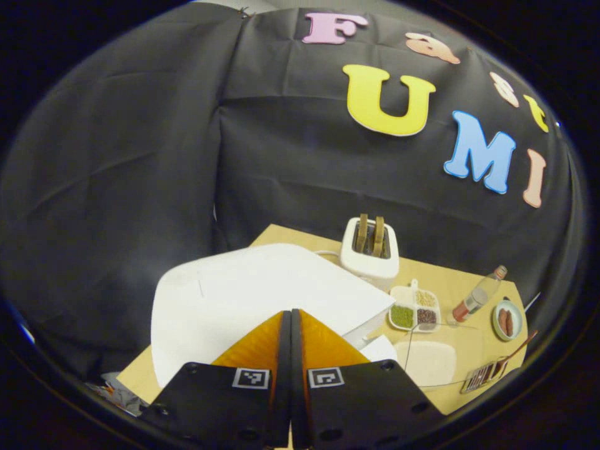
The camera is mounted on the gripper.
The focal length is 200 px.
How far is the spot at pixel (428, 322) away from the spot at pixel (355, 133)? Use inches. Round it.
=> 29 in
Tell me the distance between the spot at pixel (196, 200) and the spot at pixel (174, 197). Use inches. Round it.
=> 4 in
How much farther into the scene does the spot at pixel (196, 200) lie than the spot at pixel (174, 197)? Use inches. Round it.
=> 4 in
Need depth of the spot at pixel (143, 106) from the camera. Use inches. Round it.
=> 15 in
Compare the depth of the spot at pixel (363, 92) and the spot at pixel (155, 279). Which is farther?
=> the spot at pixel (155, 279)
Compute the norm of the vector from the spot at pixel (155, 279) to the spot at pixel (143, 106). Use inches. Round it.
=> 31 in
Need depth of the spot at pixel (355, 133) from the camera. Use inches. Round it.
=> 25 in
